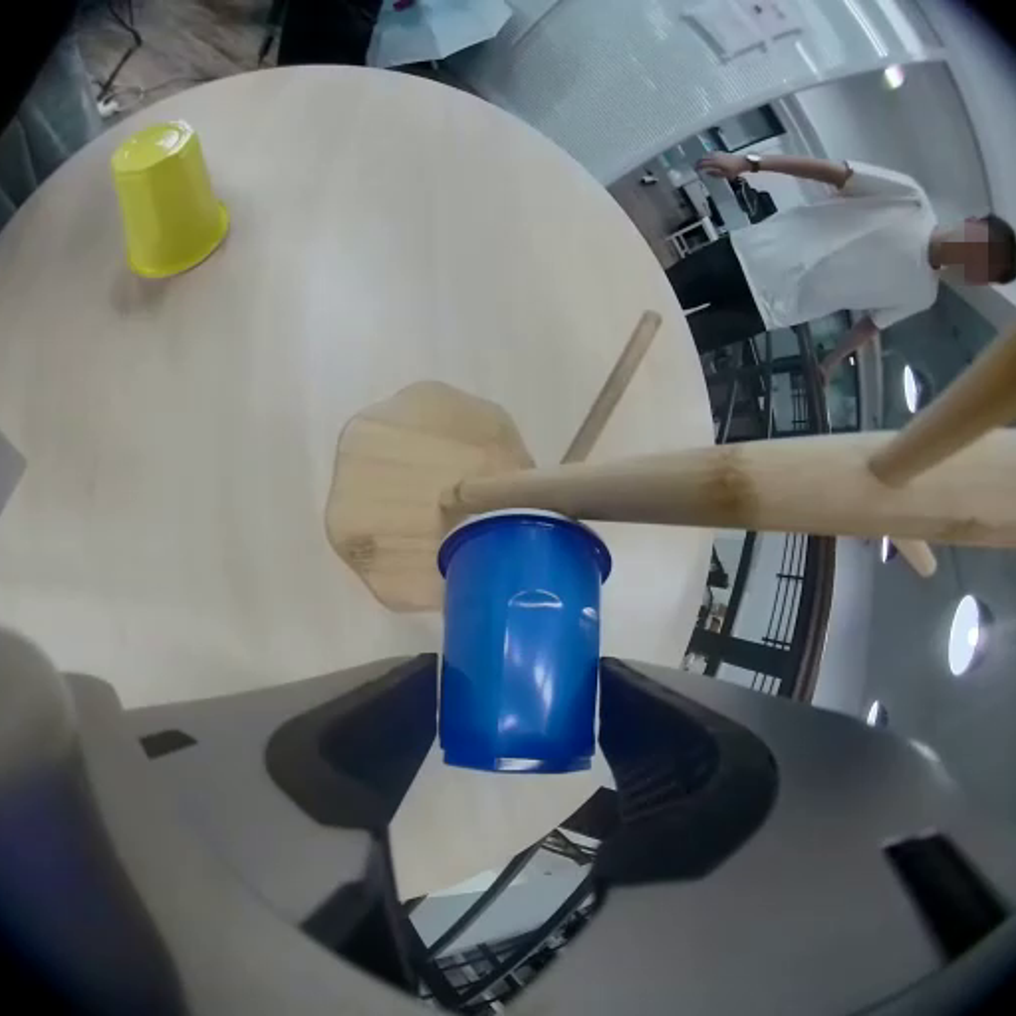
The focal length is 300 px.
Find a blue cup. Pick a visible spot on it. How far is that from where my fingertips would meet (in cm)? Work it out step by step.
Where the fingertips would meet: pixel (504, 653), depth ≈ 10.7 cm
Blue cup: pixel (524, 576), depth ≈ 9.3 cm
Forward = object depth − fingertip depth = 9.3 − 10.7 = -1.4 cm
Right of the fingertips ≈ 0.8 cm
Down from the fingertips ≈ -3.3 cm
Straight-line distance = √(forward² + right² + down²) = √((-1.4)² + 0.8² + (-3.3)²) = 3.7 cm
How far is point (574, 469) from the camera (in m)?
0.109
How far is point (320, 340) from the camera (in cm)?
15.2
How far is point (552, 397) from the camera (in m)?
0.268
